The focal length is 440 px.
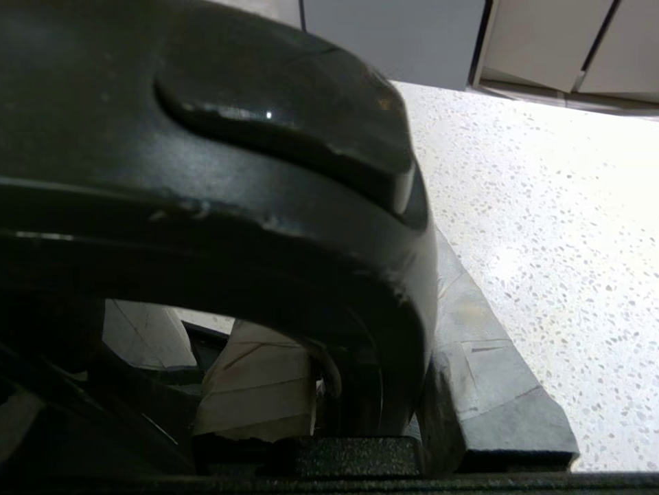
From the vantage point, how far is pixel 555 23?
137.1 cm

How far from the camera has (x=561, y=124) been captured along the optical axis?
359 mm

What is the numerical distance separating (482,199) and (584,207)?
2.71 inches

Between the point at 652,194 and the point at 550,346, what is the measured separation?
5.66 inches

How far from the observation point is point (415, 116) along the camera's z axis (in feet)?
1.20

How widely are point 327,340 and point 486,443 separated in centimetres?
2.9

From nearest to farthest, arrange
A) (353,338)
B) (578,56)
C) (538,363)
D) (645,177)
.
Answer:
(353,338)
(538,363)
(645,177)
(578,56)

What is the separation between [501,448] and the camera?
0.07 meters

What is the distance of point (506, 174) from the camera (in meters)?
0.33

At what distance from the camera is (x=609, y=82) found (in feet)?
4.84

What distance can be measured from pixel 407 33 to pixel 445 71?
0.20 m

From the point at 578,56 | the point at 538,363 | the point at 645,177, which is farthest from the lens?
the point at 578,56

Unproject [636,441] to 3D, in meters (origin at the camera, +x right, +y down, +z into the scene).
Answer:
(0.166, 0.104, 0.240)

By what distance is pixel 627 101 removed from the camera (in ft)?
4.93

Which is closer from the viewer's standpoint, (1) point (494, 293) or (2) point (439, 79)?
(1) point (494, 293)

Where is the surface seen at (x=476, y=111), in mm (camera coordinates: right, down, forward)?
(122, -114, 370)

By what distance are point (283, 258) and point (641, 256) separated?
313mm

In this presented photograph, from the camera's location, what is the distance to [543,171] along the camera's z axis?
1.083ft

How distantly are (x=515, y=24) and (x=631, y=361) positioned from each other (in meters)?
1.47

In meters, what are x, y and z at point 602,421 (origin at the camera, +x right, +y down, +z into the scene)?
(0.150, 0.096, 0.245)

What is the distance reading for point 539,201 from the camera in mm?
314

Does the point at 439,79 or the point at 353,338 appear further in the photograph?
the point at 439,79

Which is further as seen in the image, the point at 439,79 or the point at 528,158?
the point at 439,79
